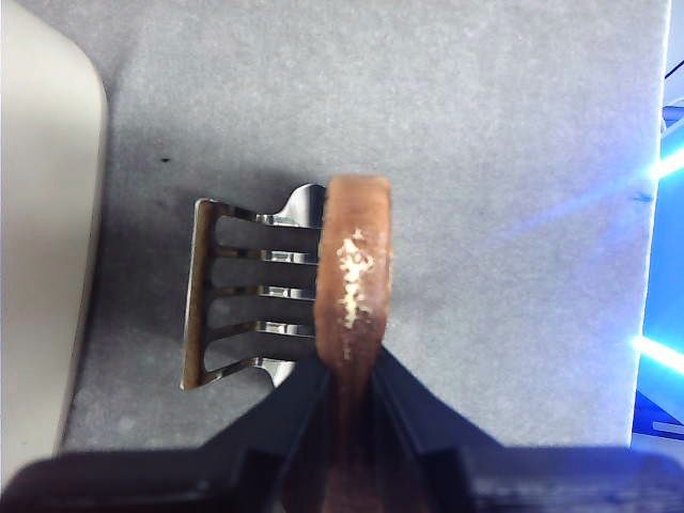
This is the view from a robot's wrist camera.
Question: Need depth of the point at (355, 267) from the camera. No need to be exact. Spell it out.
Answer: one hundred four millimetres

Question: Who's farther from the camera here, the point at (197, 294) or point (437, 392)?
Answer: point (437, 392)

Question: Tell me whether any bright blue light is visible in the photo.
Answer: Yes, at the right edge.

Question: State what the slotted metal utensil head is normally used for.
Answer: Flipping or lifting food

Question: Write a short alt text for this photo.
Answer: Slotted metal utensil on a grey surface, seen from above

